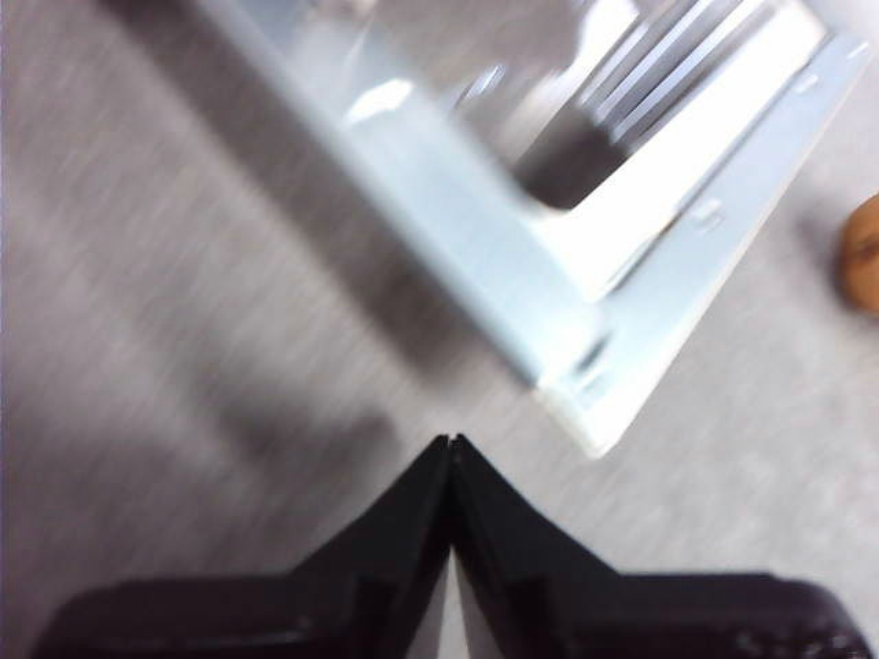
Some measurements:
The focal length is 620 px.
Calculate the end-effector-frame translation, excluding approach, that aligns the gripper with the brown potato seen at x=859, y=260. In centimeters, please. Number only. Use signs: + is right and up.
18.1, 0.3
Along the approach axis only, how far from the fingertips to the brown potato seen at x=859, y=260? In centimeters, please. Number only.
16.7
